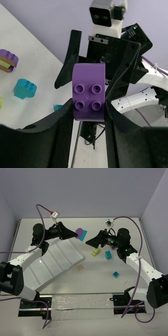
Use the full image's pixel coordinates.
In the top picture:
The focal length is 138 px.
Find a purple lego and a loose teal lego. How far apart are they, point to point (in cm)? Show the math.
Purple lego: at (89, 91), depth ≈ 13.1 cm
Loose teal lego: at (25, 88), depth ≈ 41.3 cm
Difference across the image ≈ 20.6 cm
Depth difference = 41.3 - 13.1 = 28.2 cm
Straight-line distance = sqrt(difference across the image^2 + depth difference^2) = sqrt(20.6^2 + 28.2^2) = 34.9 cm
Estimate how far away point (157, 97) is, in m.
0.534
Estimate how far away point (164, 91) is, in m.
0.522
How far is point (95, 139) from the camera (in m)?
0.581
